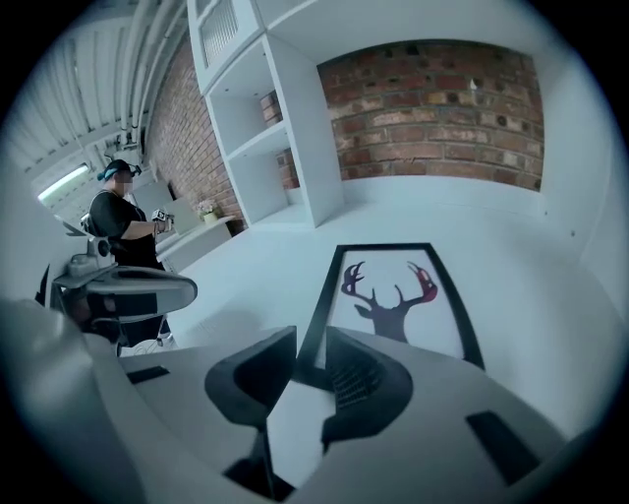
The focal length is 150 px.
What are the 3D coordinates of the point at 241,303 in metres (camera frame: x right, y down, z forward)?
(-0.104, 0.072, 0.205)

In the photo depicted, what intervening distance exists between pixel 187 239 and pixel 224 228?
0.27 m

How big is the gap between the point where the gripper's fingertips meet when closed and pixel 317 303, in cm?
6.8

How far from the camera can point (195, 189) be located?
1205 mm

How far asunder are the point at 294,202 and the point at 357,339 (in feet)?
2.06

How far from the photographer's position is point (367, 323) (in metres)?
0.13

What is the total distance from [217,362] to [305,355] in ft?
0.34

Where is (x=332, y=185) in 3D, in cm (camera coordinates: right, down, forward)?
(6.5, -21.2, 42.5)

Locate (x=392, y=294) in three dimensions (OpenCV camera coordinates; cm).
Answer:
(9.0, 4.4, 15.0)

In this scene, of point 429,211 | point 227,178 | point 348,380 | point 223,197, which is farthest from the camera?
point 223,197

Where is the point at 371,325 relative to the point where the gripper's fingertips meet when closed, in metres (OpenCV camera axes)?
(0.064, 0.014, 0.023)

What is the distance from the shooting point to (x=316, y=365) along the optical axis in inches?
4.59

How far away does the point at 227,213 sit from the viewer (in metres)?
1.12

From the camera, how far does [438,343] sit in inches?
3.75

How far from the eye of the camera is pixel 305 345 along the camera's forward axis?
0.446ft

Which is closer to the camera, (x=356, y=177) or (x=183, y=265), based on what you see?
(x=356, y=177)

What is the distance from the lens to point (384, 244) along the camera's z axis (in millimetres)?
235

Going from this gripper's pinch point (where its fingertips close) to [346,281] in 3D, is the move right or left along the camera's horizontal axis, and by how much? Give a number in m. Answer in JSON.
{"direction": "right", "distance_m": 0.053}

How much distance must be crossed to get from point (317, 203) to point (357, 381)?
35.9 centimetres

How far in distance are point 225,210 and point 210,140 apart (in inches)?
21.53

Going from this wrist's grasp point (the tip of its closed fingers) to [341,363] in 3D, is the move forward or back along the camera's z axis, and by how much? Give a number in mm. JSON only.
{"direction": "back", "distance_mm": 20}

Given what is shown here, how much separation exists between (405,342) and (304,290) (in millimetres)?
134

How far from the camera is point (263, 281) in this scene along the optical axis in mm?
239

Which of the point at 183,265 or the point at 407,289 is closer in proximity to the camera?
the point at 407,289

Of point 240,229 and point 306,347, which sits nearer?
point 306,347

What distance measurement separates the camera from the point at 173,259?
70.7 centimetres

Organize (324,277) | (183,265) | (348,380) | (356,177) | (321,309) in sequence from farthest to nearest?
(183,265)
(356,177)
(324,277)
(321,309)
(348,380)
